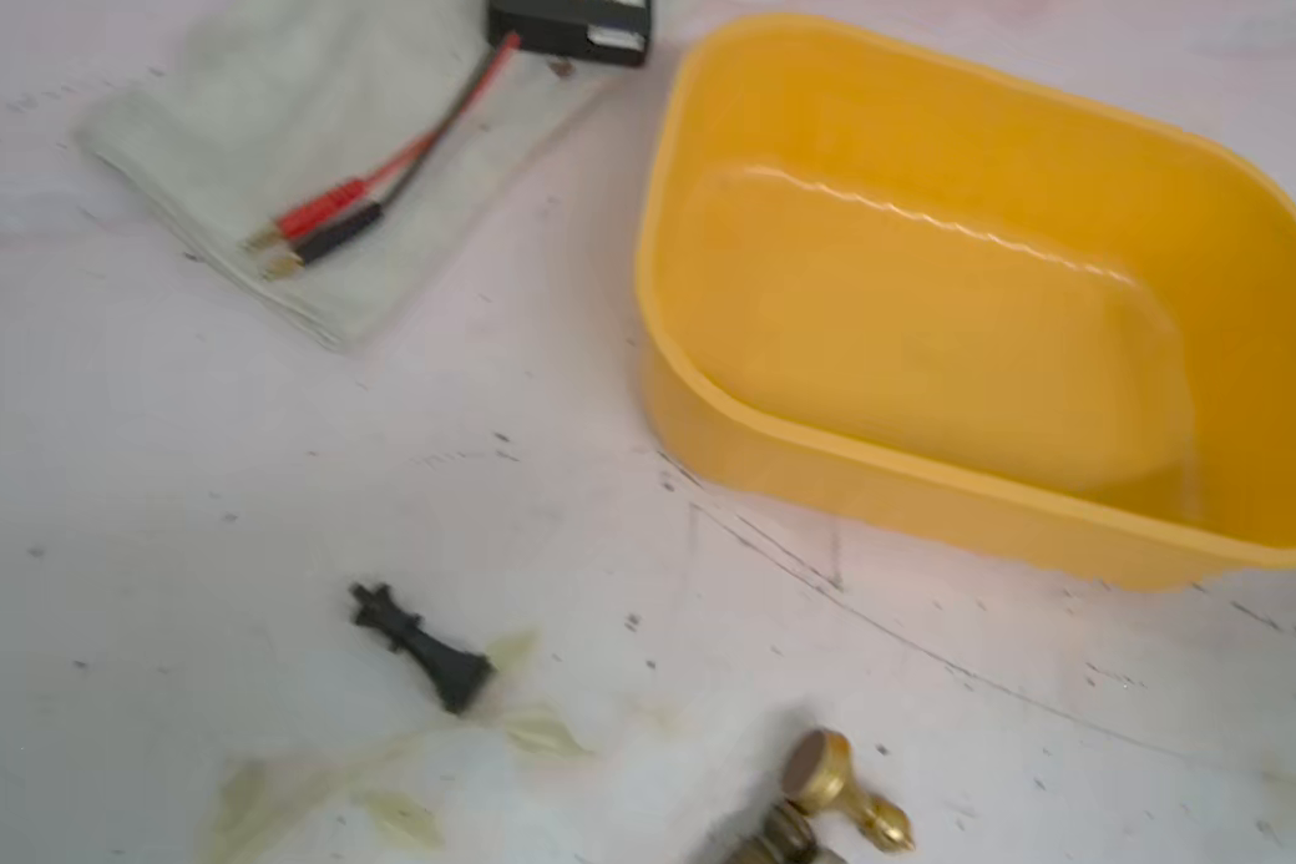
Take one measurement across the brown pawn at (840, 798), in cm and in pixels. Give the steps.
True size ~ 3.8 cm
Opposite edges: (798, 746), (880, 849)
Size in pixels = sqrt((880 - 798)**2 + (849 - 746)**2) = 132 px
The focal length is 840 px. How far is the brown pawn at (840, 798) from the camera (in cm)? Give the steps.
Distance = focal length * true size / size in pixels = 840 * 3.8 / 132 = 24.2 cm
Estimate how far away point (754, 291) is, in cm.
32.4
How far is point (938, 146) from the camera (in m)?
0.33
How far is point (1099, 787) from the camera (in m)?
0.28
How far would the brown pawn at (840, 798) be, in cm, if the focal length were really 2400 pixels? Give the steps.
Distance = focal length * true size / size in pixels = 2400 * 3.8 / 132 = 69.1 cm
